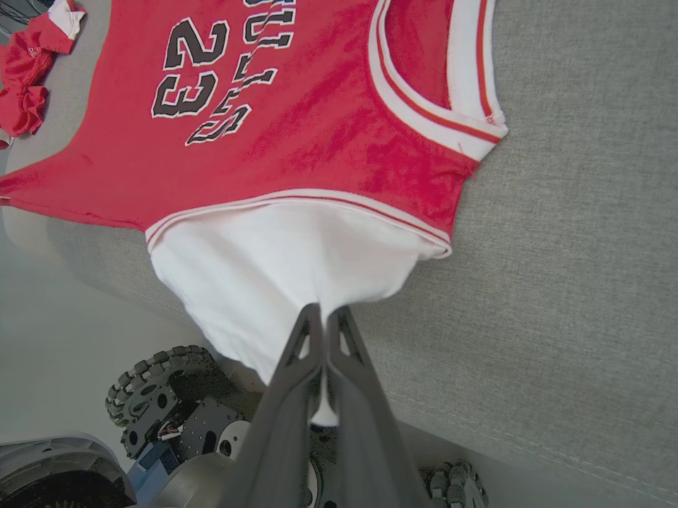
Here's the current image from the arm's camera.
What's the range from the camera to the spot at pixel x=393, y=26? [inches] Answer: 9.2 inches or so.
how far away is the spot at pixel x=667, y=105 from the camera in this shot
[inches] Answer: 7.1 inches from the camera.
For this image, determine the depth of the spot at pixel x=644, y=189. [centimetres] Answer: Estimated at 17.5 centimetres.
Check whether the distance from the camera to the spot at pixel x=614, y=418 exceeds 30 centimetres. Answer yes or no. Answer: no
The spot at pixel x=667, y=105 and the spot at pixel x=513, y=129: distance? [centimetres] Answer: They're about 7.0 centimetres apart.
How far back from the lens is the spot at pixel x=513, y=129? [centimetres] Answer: 20.9 centimetres from the camera.
